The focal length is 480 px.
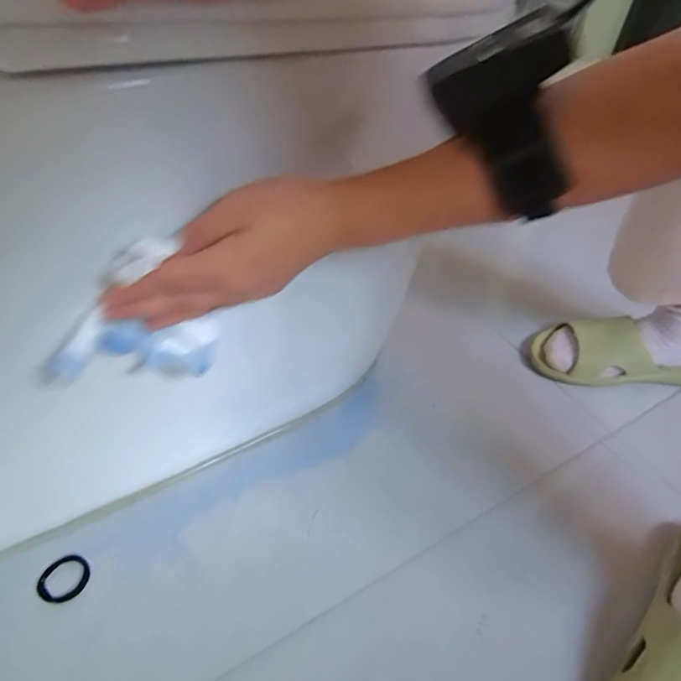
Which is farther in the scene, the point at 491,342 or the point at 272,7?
the point at 491,342

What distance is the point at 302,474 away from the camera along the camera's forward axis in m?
0.508

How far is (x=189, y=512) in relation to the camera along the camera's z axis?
46.5 cm

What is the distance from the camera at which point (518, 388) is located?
632 mm

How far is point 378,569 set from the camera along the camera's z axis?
44.3 centimetres

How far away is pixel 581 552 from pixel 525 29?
459 millimetres

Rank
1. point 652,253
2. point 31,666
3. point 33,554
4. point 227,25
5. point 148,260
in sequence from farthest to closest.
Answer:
point 652,253 → point 33,554 → point 31,666 → point 148,260 → point 227,25

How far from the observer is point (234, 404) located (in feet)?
1.705

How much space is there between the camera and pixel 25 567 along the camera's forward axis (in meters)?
0.418

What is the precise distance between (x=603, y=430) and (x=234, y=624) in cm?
45.8

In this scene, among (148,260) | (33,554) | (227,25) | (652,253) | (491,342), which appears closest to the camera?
(227,25)

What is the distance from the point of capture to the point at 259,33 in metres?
0.250

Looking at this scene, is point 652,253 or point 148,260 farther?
point 652,253

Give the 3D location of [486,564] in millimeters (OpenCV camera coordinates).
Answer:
(138, 211, 451)

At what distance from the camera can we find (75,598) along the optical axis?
1.330 feet

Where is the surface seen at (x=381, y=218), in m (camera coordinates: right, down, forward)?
(0.023, -0.070, 0.275)

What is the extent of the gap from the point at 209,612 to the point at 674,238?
610 millimetres

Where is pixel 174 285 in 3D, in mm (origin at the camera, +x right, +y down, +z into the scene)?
(-101, -33, 290)

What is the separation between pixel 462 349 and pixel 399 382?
118mm

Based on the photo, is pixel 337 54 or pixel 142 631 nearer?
pixel 337 54

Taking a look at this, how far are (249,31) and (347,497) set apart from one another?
0.411 metres

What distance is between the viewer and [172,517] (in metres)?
0.459

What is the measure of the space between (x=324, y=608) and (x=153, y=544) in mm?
167
